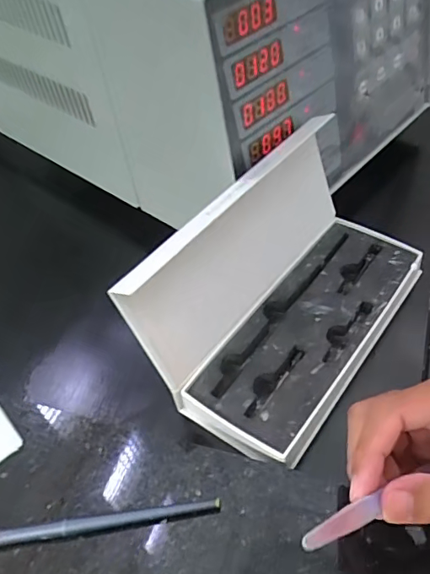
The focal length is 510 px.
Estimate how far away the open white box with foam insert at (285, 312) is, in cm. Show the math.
Edge pixels: (183, 416), (394, 238)
True span: about 18.9 cm
Span in the image = sqrt((394 - 183)^2 + (416 - 238)^2) = 276 px
Depth = focal length * true span / span in the image = 510 * 18.9 / 276 = 34.9 cm
